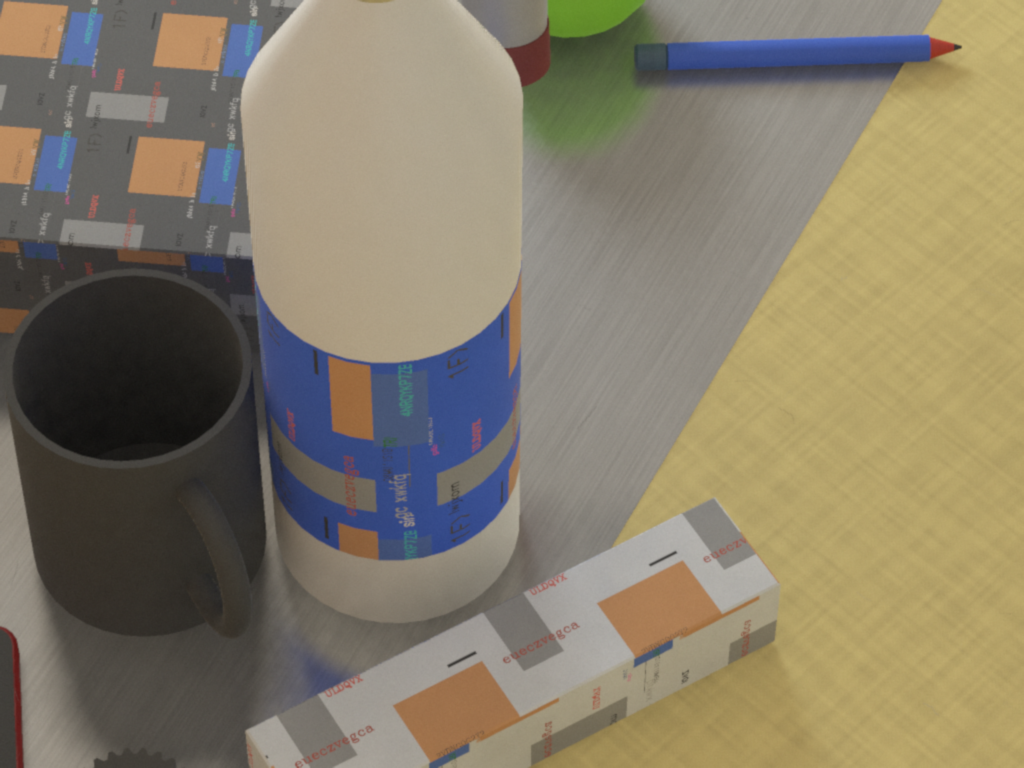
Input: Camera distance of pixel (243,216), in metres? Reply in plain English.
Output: 1.40 meters, roughly.
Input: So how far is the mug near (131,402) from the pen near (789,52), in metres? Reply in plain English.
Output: About 0.31 meters apart.
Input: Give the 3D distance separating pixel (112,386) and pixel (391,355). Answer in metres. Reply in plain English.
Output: Around 0.17 meters, point to point.
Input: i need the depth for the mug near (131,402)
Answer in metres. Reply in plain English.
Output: 1.38 meters, roughly.
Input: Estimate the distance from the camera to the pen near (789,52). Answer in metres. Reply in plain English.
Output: Around 1.51 meters.
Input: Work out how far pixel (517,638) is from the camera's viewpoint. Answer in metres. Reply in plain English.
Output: It's roughly 1.32 meters from the lens.
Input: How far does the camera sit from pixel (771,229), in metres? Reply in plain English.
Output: Close to 1.47 meters.
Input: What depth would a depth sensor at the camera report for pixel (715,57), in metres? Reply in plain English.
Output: It's roughly 1.51 meters from the lens.
